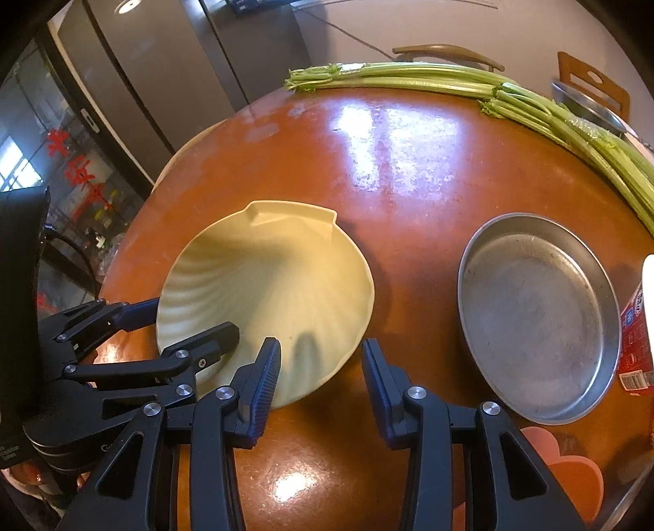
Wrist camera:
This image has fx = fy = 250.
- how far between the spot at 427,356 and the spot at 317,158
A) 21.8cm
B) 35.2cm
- A
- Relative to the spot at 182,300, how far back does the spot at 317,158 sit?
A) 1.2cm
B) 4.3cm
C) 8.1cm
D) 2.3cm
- C
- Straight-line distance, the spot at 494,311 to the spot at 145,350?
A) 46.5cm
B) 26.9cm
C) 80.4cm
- B
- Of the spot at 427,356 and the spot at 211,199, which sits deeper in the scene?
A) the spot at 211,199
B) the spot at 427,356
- A
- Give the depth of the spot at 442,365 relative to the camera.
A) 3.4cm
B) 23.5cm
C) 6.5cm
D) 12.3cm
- D
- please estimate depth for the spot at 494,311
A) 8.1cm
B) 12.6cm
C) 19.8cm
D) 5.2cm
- B
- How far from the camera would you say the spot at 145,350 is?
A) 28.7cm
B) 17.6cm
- B
